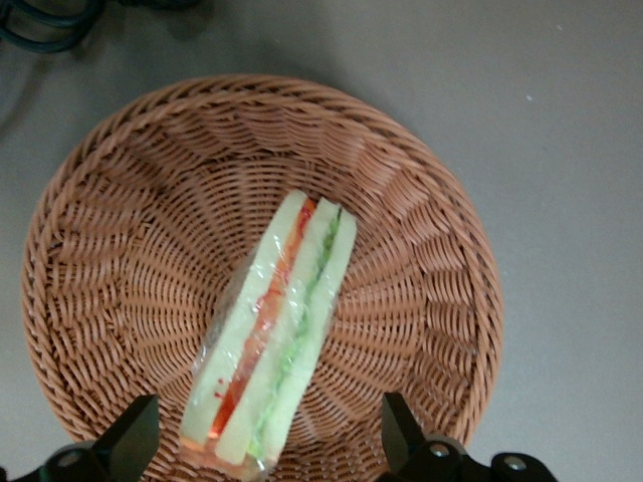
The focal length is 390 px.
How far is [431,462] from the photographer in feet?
0.327

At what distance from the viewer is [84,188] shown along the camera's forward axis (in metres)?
0.226

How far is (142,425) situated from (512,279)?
0.783 feet

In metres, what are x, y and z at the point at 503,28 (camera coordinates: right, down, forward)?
(0.111, -0.134, 0.239)

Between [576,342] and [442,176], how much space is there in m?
0.168

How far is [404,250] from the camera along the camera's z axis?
25.8cm

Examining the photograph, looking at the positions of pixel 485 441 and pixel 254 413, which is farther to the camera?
pixel 485 441

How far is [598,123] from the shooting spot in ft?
0.803

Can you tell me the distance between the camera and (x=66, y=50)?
0.260 meters

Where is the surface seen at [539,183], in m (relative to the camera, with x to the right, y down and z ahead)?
(0.141, -0.041, 0.254)

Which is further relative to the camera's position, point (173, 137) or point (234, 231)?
point (234, 231)

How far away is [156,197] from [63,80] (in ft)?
0.335

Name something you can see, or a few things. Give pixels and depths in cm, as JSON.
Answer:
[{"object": "wedge", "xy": [274, 337], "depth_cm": 18.8}]

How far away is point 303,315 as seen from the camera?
200 mm

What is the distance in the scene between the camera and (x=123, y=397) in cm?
27.8

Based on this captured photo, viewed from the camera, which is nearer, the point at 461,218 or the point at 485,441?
the point at 461,218

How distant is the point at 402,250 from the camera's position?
0.847 ft

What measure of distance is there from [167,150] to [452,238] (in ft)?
0.580
